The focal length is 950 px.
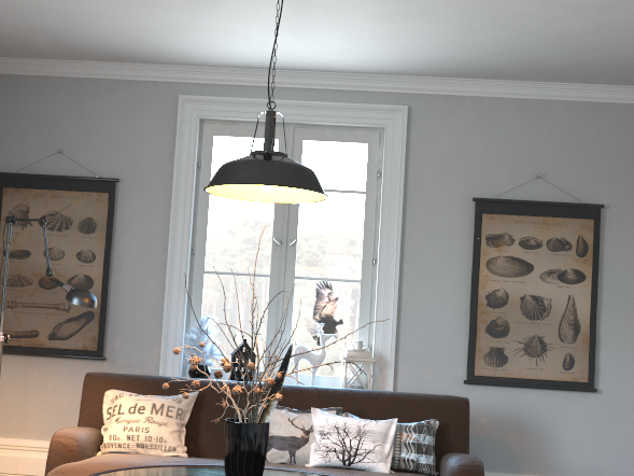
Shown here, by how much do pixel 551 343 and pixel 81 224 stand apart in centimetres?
298

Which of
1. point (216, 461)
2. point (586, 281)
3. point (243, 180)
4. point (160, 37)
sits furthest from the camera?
point (586, 281)

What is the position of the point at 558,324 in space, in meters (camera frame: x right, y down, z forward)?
(1.45, 0.52, 5.82)

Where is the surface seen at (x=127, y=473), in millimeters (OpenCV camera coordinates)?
(-794, 986, 3950)

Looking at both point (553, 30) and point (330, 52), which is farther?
point (330, 52)

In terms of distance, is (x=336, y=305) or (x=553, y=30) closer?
(x=553, y=30)

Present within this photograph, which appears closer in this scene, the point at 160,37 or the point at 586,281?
the point at 160,37

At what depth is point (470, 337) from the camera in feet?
19.1

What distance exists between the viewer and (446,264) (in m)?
5.90

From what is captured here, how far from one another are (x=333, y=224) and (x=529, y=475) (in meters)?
1.92

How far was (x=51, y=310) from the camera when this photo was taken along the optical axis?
5864 millimetres

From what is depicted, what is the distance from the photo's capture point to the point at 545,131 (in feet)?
19.6

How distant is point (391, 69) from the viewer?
5825 millimetres

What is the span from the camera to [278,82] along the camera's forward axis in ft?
19.7

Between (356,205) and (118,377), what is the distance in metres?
1.82

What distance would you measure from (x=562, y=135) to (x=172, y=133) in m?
2.42

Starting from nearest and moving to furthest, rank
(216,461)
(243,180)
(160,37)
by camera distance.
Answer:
(243,180) → (216,461) → (160,37)

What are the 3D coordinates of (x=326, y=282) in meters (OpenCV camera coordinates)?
(0.06, 0.28, 5.95)

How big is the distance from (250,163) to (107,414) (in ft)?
6.87

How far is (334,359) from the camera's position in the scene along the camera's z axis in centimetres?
590

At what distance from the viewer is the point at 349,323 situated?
5.92 m

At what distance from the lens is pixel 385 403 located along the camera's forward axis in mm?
5225

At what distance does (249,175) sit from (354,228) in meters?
2.41
